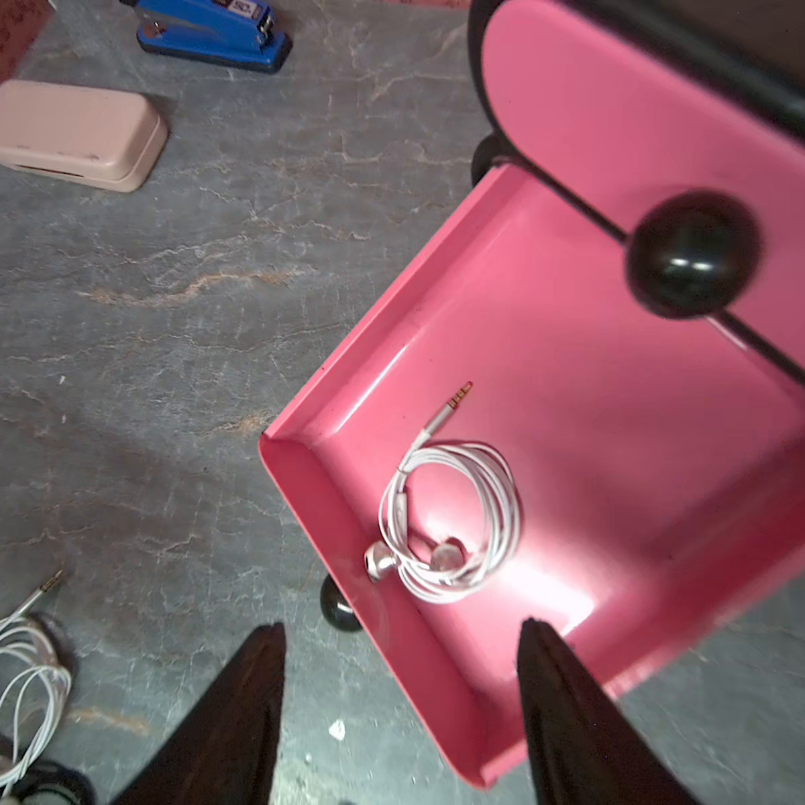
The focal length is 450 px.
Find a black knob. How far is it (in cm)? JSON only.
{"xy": [693, 253], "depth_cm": 10.7}
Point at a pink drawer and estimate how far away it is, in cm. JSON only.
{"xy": [630, 433], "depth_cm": 19.1}
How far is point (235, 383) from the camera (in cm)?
30.5
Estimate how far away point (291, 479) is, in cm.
22.2
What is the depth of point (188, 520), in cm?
28.4
